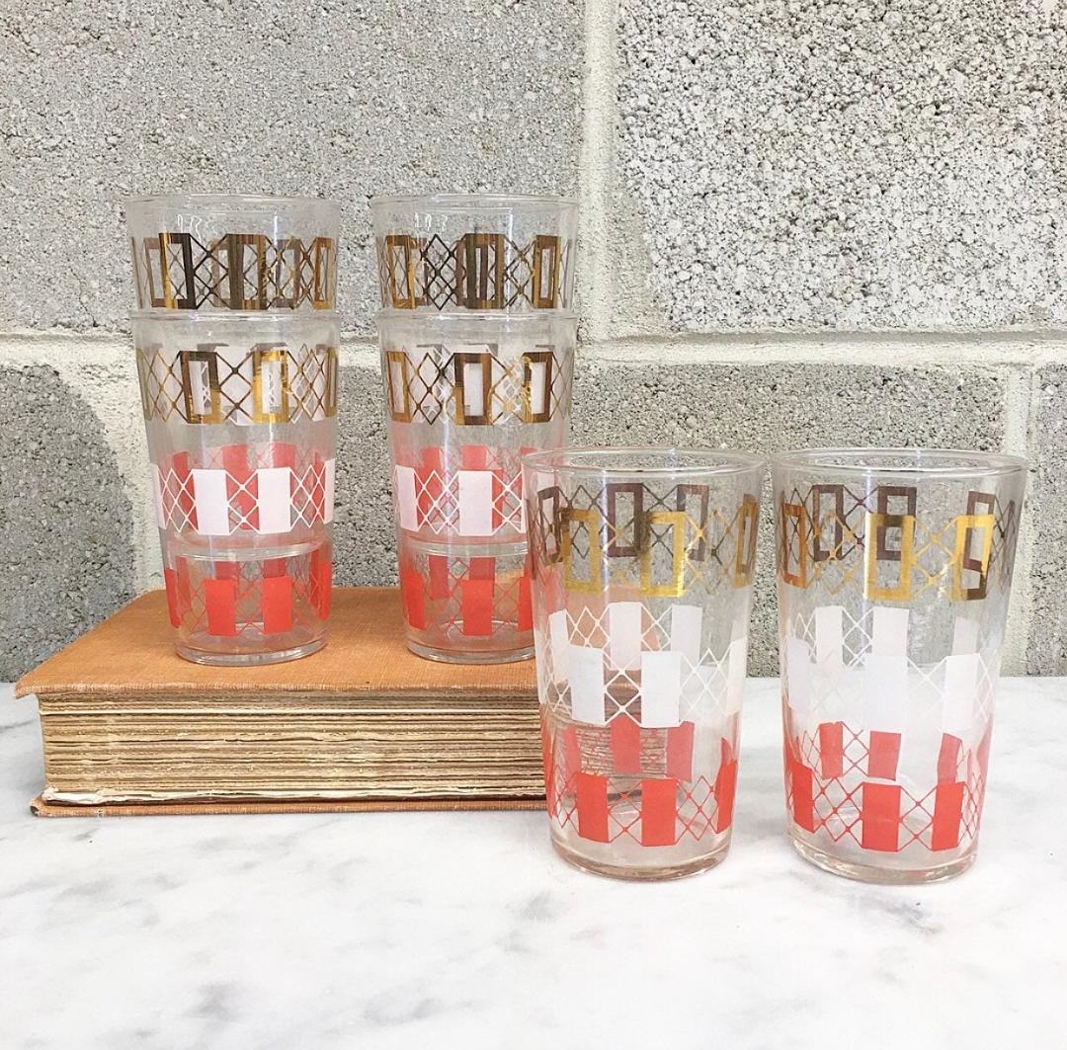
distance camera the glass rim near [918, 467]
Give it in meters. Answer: Depth: 0.524 meters.
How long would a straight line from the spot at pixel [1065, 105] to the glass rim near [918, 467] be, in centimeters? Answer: Around 20.0 centimeters, point to point.
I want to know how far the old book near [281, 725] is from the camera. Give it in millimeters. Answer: Depth: 549 millimeters.
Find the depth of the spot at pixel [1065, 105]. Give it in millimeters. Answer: 650 millimeters, roughly.
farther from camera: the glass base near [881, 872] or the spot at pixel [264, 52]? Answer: It would be the spot at pixel [264, 52].
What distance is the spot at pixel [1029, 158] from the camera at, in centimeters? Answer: It's roughly 65.2 centimeters from the lens.
